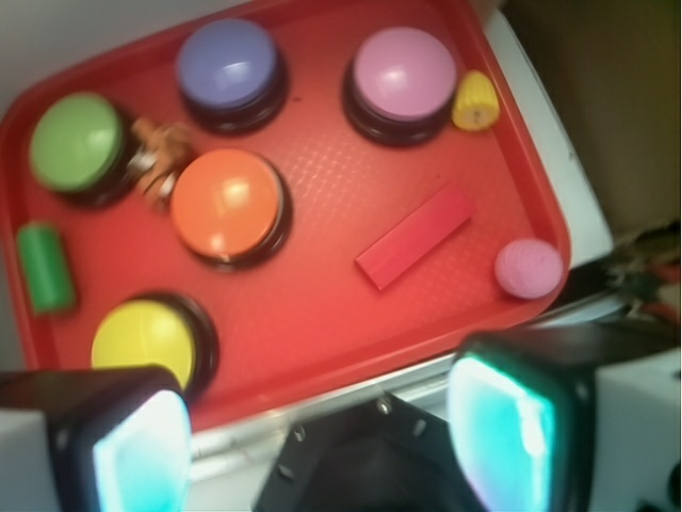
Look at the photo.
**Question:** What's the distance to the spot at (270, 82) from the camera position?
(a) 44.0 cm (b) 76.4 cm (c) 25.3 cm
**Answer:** (c)

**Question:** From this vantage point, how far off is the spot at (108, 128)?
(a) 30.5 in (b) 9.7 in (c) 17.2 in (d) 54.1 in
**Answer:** (b)

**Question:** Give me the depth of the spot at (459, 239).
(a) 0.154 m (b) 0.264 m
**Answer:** (b)

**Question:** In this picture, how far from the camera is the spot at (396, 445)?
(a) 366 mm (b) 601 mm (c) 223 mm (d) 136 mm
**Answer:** (c)

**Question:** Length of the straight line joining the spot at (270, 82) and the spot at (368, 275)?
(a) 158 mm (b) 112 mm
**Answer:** (a)

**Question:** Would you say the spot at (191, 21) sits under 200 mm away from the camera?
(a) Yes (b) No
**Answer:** (b)

